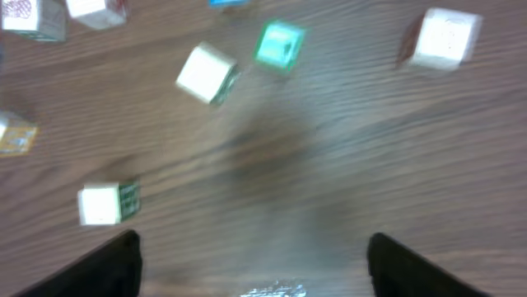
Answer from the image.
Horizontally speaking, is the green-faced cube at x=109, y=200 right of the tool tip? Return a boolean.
false
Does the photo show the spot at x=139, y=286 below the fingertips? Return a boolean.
true
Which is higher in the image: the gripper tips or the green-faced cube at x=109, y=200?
the green-faced cube at x=109, y=200
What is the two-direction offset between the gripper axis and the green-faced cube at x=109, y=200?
left 121 mm, down 55 mm
